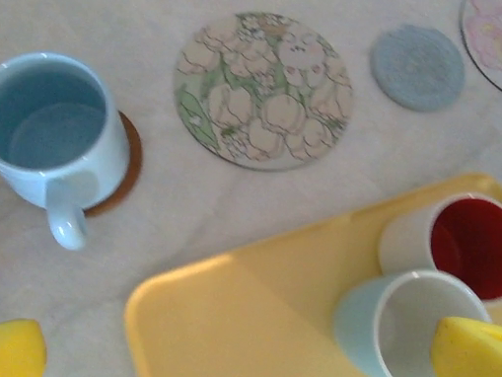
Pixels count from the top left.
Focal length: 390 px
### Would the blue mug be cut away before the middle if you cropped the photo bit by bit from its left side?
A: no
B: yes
B

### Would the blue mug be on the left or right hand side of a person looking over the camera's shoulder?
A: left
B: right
A

